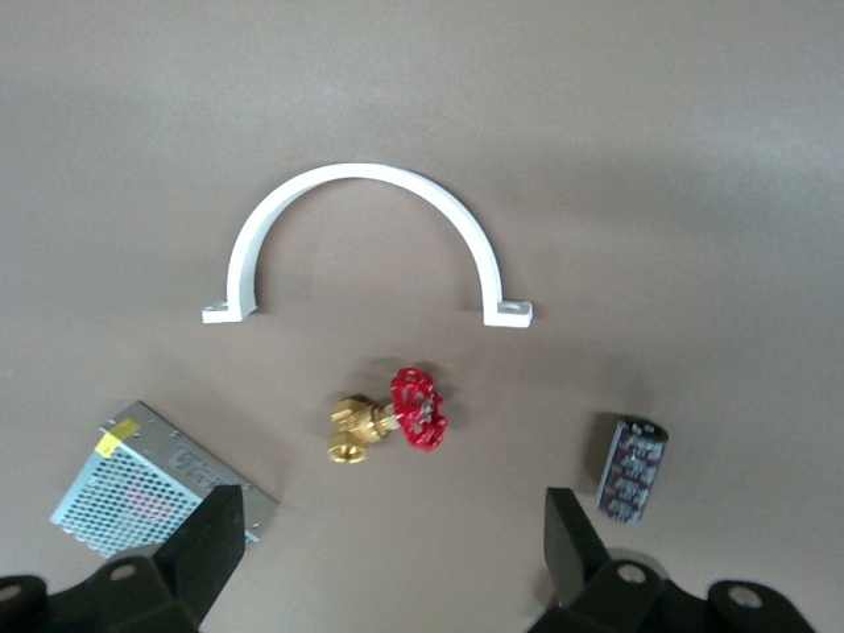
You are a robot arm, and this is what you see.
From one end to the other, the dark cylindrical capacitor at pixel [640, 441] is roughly 6.5 cm.
